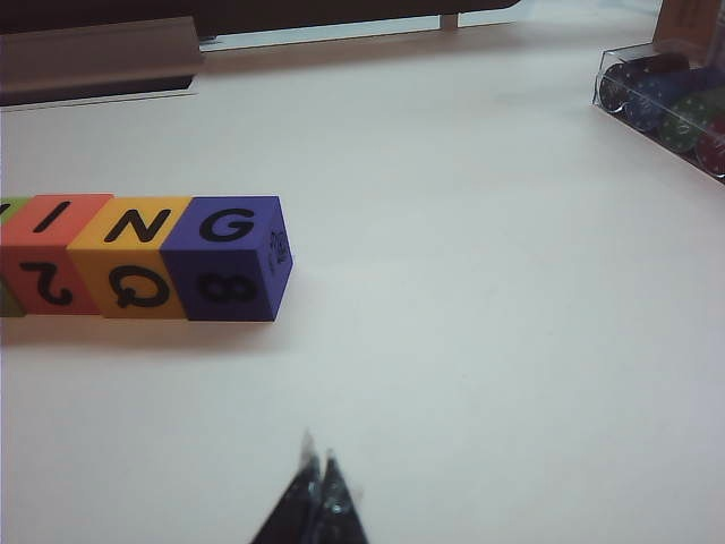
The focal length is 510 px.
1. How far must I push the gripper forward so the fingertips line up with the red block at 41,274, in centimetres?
Approx. 19.1 centimetres.
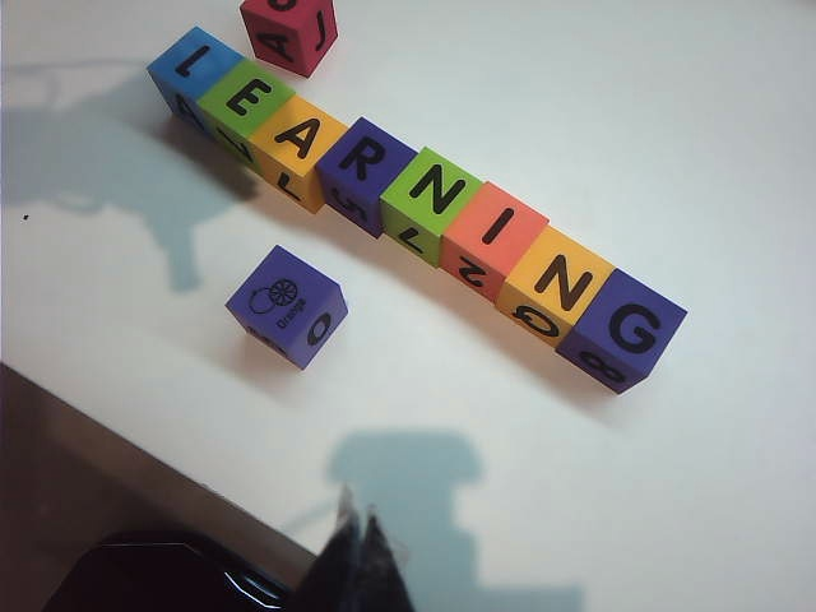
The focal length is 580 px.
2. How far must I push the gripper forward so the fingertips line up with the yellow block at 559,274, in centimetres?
Approx. 26.6 centimetres.
